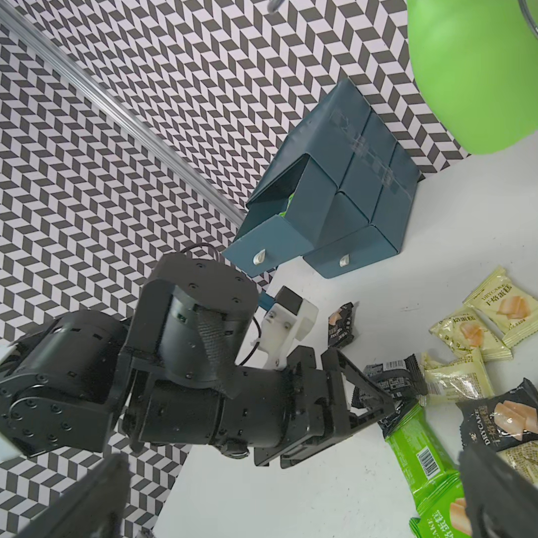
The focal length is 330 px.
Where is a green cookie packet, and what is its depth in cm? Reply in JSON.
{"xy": [426, 464], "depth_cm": 30.5}
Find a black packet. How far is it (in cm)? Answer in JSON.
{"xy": [480, 429], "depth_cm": 28.5}
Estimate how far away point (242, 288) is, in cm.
22.3
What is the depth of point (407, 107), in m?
0.564
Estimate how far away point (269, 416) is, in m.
0.245
